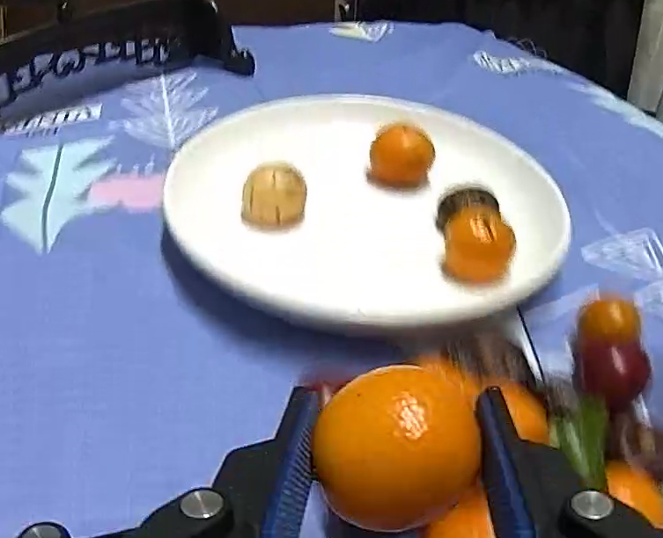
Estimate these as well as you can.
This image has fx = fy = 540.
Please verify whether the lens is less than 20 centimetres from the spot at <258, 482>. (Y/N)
Y
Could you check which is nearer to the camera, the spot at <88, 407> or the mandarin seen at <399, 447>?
The mandarin seen at <399, 447>
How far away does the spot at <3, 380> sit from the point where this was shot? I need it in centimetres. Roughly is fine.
24 centimetres
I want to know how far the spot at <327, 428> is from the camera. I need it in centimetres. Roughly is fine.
11 centimetres
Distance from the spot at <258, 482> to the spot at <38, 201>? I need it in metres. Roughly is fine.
0.36 metres
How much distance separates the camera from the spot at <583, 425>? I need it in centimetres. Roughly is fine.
17 centimetres
